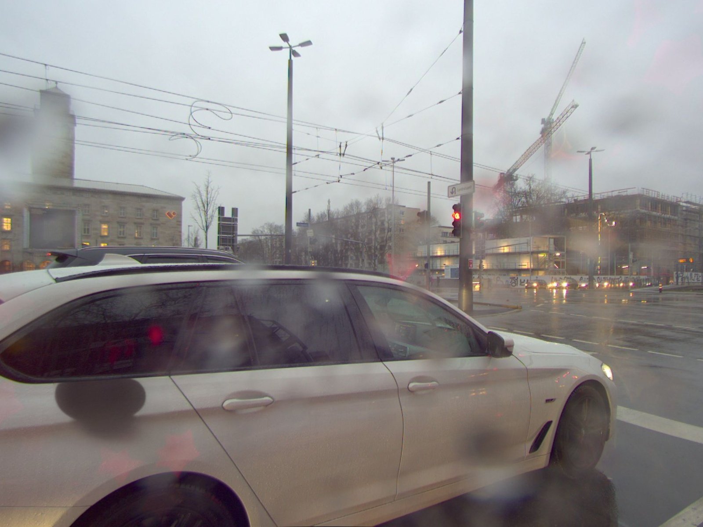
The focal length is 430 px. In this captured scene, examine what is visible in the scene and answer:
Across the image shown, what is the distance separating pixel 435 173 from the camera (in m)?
15.1

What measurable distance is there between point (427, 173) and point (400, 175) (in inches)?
36.6

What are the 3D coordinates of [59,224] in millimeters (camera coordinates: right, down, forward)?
(-31664, -4101, 45737)

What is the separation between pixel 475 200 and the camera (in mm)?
14697

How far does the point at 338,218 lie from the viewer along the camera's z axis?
23.5 m

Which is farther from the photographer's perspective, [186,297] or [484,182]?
[484,182]

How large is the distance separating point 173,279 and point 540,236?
83.4 meters

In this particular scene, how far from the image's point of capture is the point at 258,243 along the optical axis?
88.5 inches

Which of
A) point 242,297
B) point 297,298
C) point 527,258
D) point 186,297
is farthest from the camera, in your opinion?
point 527,258

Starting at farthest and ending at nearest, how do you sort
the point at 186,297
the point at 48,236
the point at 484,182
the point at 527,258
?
1. the point at 527,258
2. the point at 48,236
3. the point at 484,182
4. the point at 186,297

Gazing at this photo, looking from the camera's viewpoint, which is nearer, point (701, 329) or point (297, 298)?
point (297, 298)

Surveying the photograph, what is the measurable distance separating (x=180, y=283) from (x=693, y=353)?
9031 mm

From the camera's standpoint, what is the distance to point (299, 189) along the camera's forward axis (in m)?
23.1

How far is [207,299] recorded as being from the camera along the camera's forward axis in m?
2.06

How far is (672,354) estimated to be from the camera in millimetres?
7799

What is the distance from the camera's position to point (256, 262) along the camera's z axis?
2356 mm

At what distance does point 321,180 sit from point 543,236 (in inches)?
2588

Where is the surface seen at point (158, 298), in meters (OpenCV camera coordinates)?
(-0.87, 0.15, 1.92)

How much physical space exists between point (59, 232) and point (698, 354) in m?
53.8

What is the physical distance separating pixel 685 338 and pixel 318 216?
17069mm

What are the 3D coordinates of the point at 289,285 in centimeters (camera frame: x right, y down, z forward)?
(-34, 11, 232)

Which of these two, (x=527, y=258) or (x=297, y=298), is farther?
(x=527, y=258)

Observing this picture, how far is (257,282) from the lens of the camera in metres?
2.15
